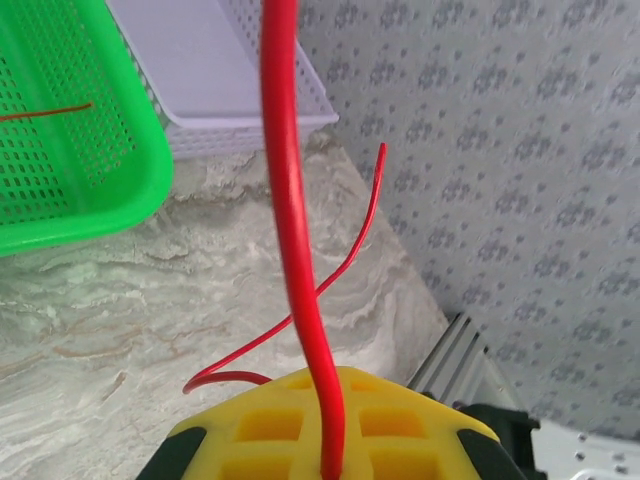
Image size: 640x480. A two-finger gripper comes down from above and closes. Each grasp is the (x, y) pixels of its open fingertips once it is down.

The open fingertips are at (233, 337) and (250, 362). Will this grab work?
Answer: Yes

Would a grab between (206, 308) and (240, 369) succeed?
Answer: No

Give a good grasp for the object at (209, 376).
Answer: [[226, 341], [241, 368]]

